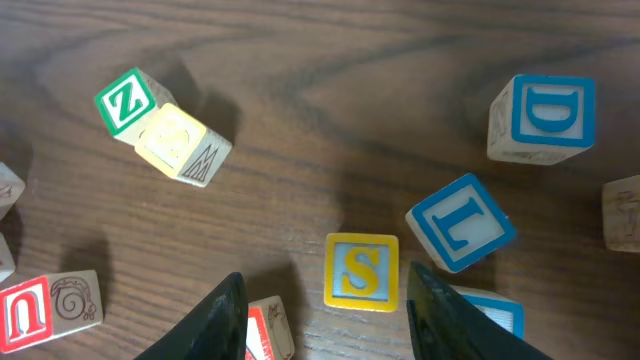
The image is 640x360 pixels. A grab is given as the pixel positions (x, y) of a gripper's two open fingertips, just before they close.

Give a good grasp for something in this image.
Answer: [[352, 217], [363, 318]]

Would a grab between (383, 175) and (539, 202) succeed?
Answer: No

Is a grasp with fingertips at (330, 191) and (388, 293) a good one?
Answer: No

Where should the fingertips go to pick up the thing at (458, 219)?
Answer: [[405, 160], [498, 299]]

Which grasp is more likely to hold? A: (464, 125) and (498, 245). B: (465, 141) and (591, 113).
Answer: B

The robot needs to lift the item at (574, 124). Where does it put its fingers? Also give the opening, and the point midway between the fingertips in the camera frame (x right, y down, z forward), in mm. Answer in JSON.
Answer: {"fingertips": [[525, 196], [527, 68]], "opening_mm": 64, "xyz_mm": [100, -23, 152]}

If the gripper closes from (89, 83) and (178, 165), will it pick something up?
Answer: No

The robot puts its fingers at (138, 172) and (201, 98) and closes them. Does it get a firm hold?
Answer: Yes

